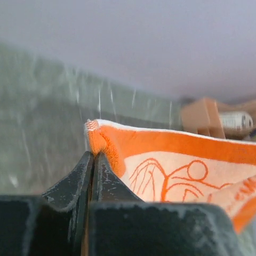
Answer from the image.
Along the optical axis, the surface at 169,37 is offset behind the surface at 10,152 by 12.5cm.
Along the optical axis, the surface at 165,19 is offset behind the surface at 17,149 by 6.7cm.
Along the optical axis, the surface at 234,85 is offset behind the surface at 65,74 by 21.4cm.
From where the picture was taken, the surface at 211,50 is about 55.2cm away.
From the surface at 65,74 to the surface at 211,50 it is 33.9cm.
Taking depth into account, the surface at 169,37 and the surface at 234,85 are 32.4cm apart.
The estimated distance from the surface at 165,19 to the surface at 17,149 is 36.6cm.
